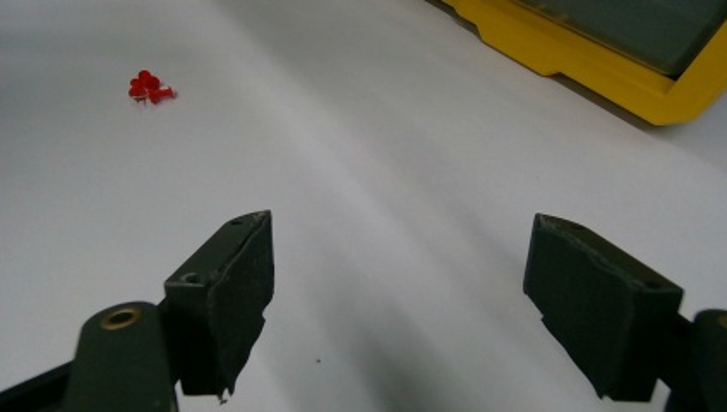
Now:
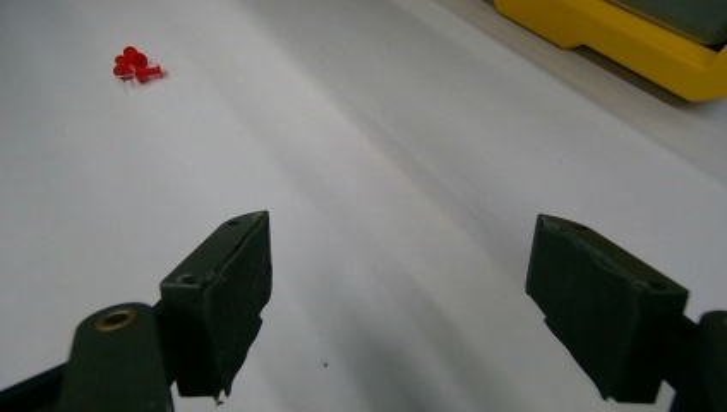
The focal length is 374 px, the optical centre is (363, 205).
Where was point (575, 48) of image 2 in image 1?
[552, 76]
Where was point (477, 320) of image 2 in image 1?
[466, 318]
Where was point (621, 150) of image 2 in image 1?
[595, 166]
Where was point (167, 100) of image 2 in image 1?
[178, 119]
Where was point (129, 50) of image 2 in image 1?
[143, 74]
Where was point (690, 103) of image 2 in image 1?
[656, 127]
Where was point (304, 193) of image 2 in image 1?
[306, 204]
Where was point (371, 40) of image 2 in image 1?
[367, 67]
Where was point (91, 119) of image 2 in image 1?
[107, 136]
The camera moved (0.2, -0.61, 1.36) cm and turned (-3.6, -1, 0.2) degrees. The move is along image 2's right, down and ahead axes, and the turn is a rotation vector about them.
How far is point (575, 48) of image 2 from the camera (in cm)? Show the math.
Match in image 1: (552, 76)
Lens distortion: small
Corrected for the turn = (552, 76) rotated by (3.6, 1, -0.2) degrees = (565, 47)
Shift in x = 565 - 575 = -10 px
Pixels from centre = 565 - 363 = 202 px
Depth = (focal length * move right - pixels from centre * move ahead) / shift = (374 * 0.2 - 202 * 1.36) / (-10) = (74.8 - 274.72) / (-10) = -199.92 / (-10) = 20.0 cm
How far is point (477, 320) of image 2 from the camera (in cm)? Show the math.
Match in image 1: (466, 318)
Lens distortion: small
Corrected for the turn = (466, 318) rotated by (3.6, 1, -0.2) degrees = (472, 293)
Shift in y = 293 - 320 = -27 px
Pixels from centre = 293 - 205 = 88 px
Depth = (focal length * move down - pixels from centre * move ahead) / shift = (374 * (-0.61) - 88 * 1.36) / (-27) = (-228.14 - 119.68) / (-27) = -347.82 / (-27) = 12.9 cm
